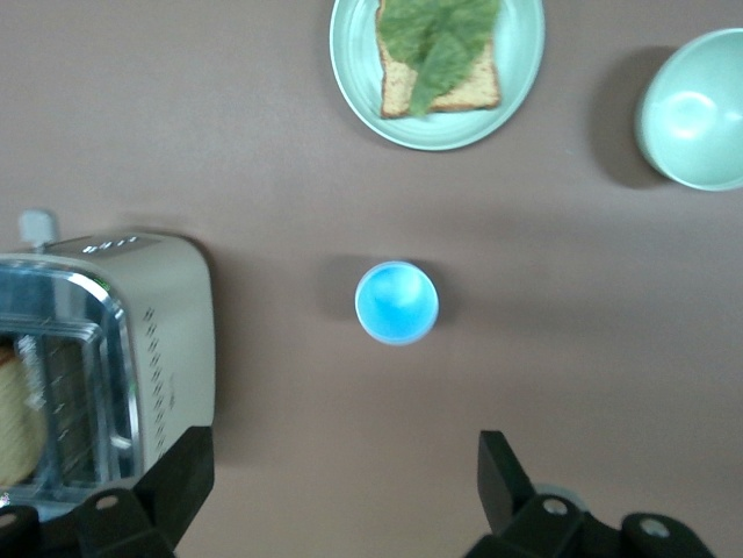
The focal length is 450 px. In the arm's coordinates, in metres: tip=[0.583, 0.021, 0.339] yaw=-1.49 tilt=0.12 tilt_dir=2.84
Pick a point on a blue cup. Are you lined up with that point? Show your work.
Blue cup: pixel (396, 295)
Spot straight below the gripper: (378, 281)
Error right in the image ≈ 0.019 m
Error up in the image ≈ -0.017 m
Image right, in the arm's axes = (cos(yaw), sin(yaw)) = (cos(-1.49), sin(-1.49)) = (0.081, -0.997)
Image up, in the arm's axes = (-sin(yaw), cos(yaw)) = (0.997, 0.081)
Move = error right × image right + error up × image up = 0.019 × (0.081, -0.997) + (-0.017) × (0.997, 0.081) = (-0.015, -0.020) m
New position = tip + move = (0.583, 0.021) + (-0.015, -0.020) = (0.568, 0.001) m
Distance to move = √((-0.015)² + (-0.020)²) = 0.025 m
Lined up (within 0.02 m)? 0.025 ≥ 0.02, so no
